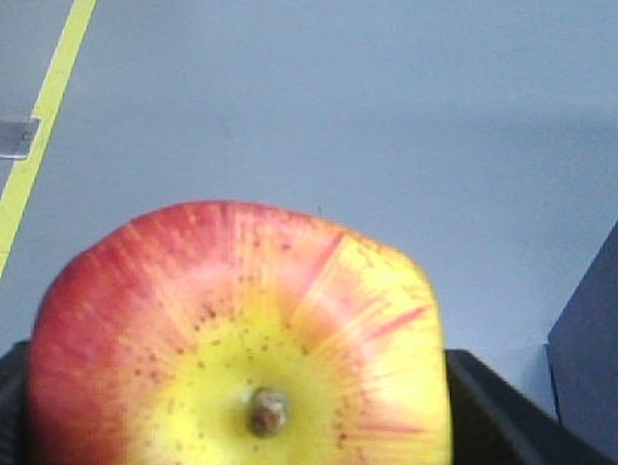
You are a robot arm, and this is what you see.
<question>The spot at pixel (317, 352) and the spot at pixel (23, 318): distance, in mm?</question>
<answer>1252 millimetres</answer>
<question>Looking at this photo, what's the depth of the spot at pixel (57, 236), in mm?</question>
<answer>1353 millimetres</answer>
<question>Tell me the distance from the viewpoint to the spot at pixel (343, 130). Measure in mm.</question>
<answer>1524 millimetres</answer>
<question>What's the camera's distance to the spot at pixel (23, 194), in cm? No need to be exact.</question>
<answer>141 centimetres</answer>
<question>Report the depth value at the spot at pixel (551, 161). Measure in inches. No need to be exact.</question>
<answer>58 inches</answer>
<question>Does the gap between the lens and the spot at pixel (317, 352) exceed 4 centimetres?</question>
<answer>yes</answer>
